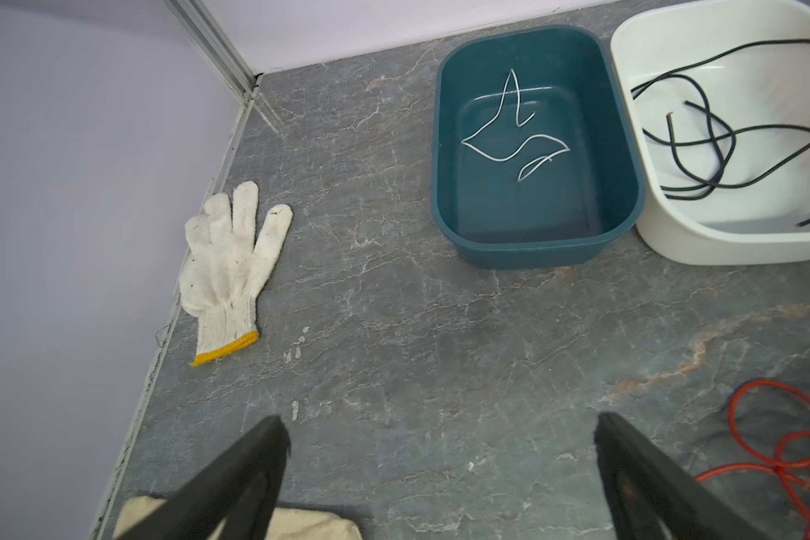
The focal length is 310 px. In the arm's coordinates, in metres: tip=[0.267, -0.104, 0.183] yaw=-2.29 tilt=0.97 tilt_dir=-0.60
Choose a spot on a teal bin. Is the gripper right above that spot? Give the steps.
Teal bin: pixel (544, 221)
Where the gripper would land: (469, 437)
Error right in the image: about 0.085 m
Error up in the image: about 0.174 m
Image right, in the arm's axes = (cos(yaw), sin(yaw)) = (cos(-2.29), sin(-2.29)) = (-0.659, -0.752)
Image up, in the arm's axes = (-sin(yaw), cos(yaw)) = (0.752, -0.659)
Move = error right * image right + error up * image up = 0.085 * (-0.659, -0.752) + 0.174 * (0.752, -0.659) = (0.075, -0.179) m
Target = tip + move = (0.267, -0.104) + (0.075, -0.179) = (0.342, -0.283) m
Length of the move = sqrt(0.075^2 + (-0.179)^2) = 0.194 m
Lined up (within 0.02 m)? 0.194 >= 0.02, so no
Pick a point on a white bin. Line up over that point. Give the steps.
White bin: pixel (778, 84)
Where the gripper would land: (469, 437)
Error right in the image: about 0.309 m
Error up in the image: about 0.272 m
Image right, in the arm's axes = (cos(yaw), sin(yaw)) = (cos(-2.29), sin(-2.29)) = (-0.659, -0.752)
Image up, in the arm's axes = (-sin(yaw), cos(yaw)) = (0.752, -0.659)
Move = error right * image right + error up * image up = 0.309 * (-0.659, -0.752) + 0.272 * (0.752, -0.659) = (0.001, -0.412) m
Target = tip + move = (0.267, -0.104) + (0.001, -0.412) = (0.268, -0.516) m
Length of the move = sqrt(0.001^2 + (-0.412)^2) = 0.412 m
Already lined up (within 0.02 m)? 0.412 >= 0.02, so no
